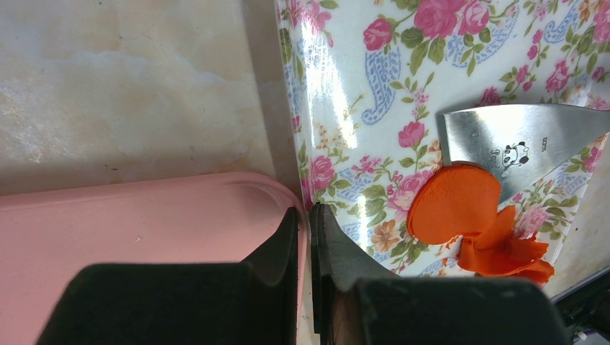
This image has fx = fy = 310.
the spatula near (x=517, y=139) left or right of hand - right
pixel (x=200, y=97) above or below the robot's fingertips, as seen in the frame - above
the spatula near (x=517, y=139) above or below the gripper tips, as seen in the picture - above
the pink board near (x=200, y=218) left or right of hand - left
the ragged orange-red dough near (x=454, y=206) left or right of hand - right
